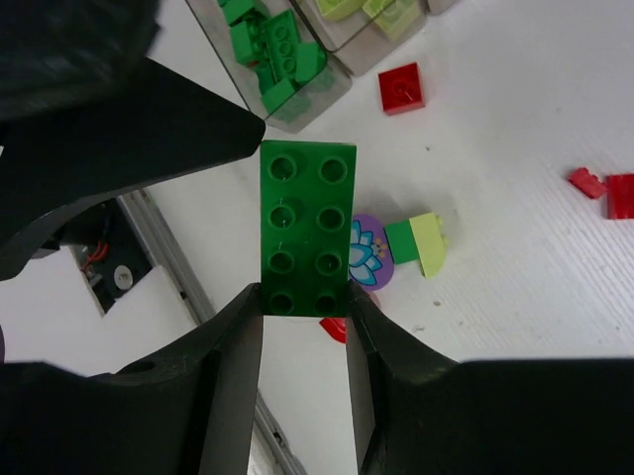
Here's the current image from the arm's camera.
Input: Reading the picture like a line of English text, which of the dark green two-by-four lego near (x=305, y=228) or the red brick near (x=401, y=87) would you reach last?
Output: the red brick
Input: If one person said the red brick near (x=401, y=87) is left of the dark green two-by-four lego near (x=305, y=228) and another said the dark green two-by-four lego near (x=305, y=228) is left of the red brick near (x=401, y=87), which claim would be wrong, the first claim or the second claim?
Output: the first claim
Input: Would the camera flash's light be stronger by the time it reached the red brick near (x=401, y=87) than at the dark green two-by-four lego near (x=305, y=228)?
Output: no
